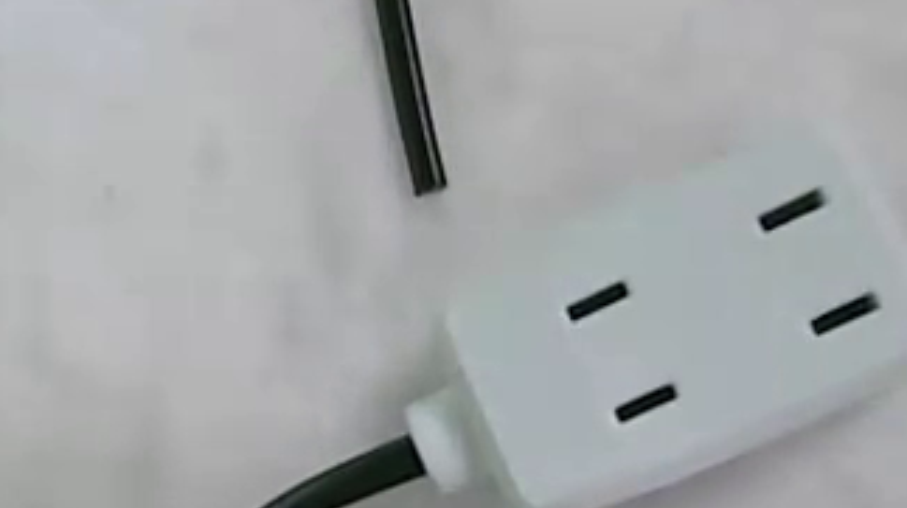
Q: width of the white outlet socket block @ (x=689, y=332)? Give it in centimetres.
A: 2.9 cm
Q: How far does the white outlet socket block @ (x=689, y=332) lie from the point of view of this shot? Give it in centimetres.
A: 13.1 cm
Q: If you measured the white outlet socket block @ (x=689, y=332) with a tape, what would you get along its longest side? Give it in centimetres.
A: 4.6 cm
